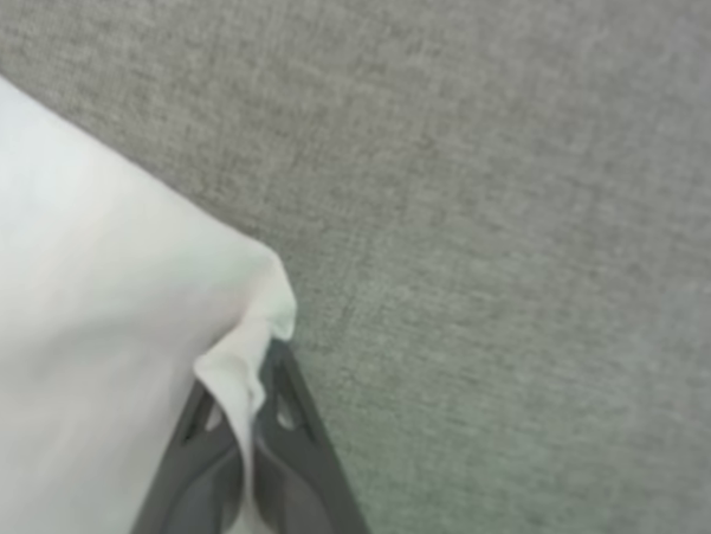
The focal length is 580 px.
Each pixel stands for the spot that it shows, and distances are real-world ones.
Point (120, 352) and point (563, 238) are 0.078 m apart.
The actual distance between point (448, 32) and point (170, 298) is close to 0.062 m.
The z-distance from the camera to point (563, 238) is 0.110 m.
The extra depth of point (448, 32) over point (120, 352) is 0.020 m.
Straight-line distance, point (356, 75) to point (432, 5): 0.017 m.
